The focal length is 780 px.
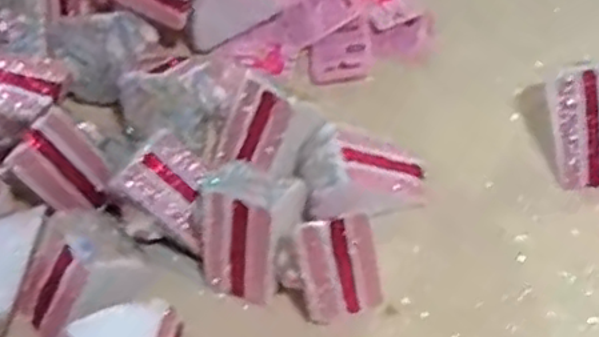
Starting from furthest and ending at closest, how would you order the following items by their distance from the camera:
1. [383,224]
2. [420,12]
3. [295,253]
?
[420,12] > [383,224] > [295,253]

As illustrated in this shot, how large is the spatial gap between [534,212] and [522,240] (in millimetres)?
23

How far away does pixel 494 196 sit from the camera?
0.565 meters

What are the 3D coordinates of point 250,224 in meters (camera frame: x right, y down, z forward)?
(-0.030, 0.036, 0.501)

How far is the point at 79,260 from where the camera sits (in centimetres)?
50.9

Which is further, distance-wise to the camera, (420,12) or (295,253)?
(420,12)

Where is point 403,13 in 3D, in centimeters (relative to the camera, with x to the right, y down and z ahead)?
(8.4, -12.4, 62.9)

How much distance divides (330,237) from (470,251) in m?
0.132

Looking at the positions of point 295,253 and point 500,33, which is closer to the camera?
point 295,253

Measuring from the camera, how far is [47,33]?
23.68 inches

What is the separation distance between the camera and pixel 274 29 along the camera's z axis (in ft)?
2.095

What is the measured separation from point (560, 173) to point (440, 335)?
14.6 centimetres

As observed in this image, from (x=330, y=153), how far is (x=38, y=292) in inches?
8.41

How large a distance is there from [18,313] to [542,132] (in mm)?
390

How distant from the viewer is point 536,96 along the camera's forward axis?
0.578 m

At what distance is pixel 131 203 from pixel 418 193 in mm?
199

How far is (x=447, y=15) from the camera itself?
62.6 cm

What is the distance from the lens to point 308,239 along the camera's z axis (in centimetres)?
47.5

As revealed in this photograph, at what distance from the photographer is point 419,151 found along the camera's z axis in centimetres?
57.6

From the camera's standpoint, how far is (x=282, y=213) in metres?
0.496

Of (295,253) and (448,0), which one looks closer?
(295,253)

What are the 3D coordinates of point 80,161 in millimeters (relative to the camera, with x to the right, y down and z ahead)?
(-151, -4, 570)

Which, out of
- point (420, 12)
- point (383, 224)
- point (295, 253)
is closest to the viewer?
point (295, 253)
